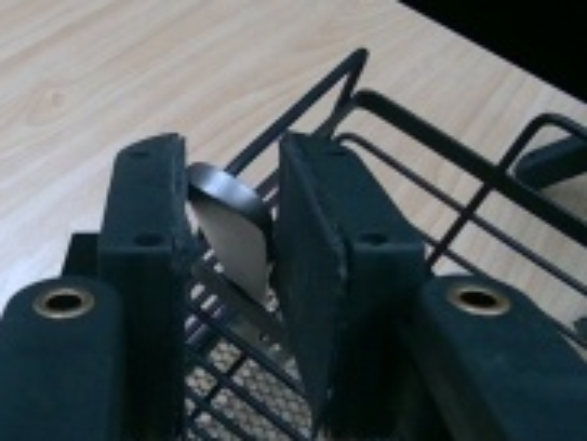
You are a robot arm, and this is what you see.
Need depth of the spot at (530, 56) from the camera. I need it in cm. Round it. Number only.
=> 93
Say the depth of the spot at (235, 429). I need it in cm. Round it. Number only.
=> 25
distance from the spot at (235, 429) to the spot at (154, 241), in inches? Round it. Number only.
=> 7
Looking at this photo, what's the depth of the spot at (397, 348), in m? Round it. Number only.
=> 0.09
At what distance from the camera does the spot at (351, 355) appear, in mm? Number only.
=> 87
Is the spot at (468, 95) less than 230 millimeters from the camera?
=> no
